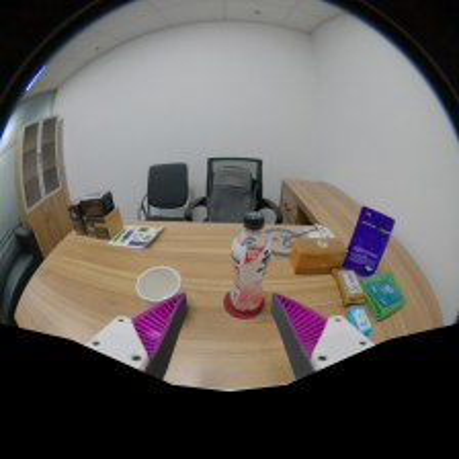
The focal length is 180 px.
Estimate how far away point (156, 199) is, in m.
1.48
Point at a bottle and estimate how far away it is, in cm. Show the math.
Location: (251, 251)
Edges: (233, 260), (266, 262)
Apparent size = √((266 - 233)² + (262 - 260)²) = 33 px
Physical size ≈ 5.2 cm
Depth = focal length · physical size / apparent size = 180 · 5.2 / 33 = 28.4 cm
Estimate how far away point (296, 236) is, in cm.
61.0
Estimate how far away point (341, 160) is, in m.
1.14
